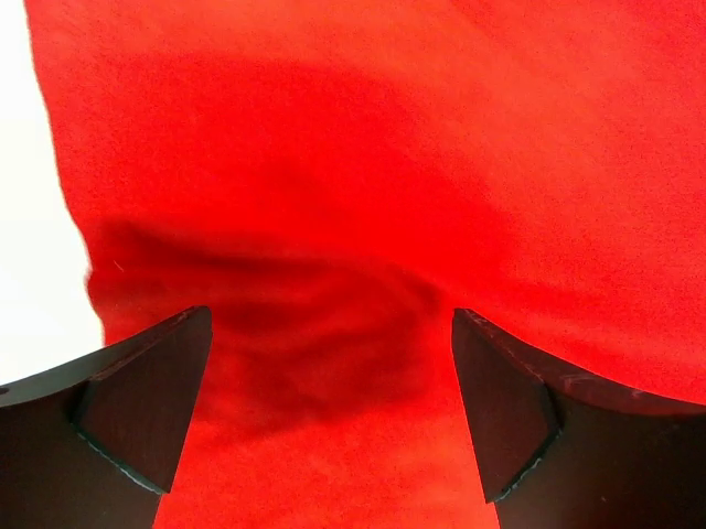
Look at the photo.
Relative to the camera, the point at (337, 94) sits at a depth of 5.5 inches.
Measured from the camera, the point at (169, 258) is 6.0 inches away.
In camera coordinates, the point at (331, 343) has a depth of 6.6 inches.
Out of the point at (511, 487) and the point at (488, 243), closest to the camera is the point at (511, 487).
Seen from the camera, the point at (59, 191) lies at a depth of 5.6 inches.
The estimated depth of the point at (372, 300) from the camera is 6.5 inches.
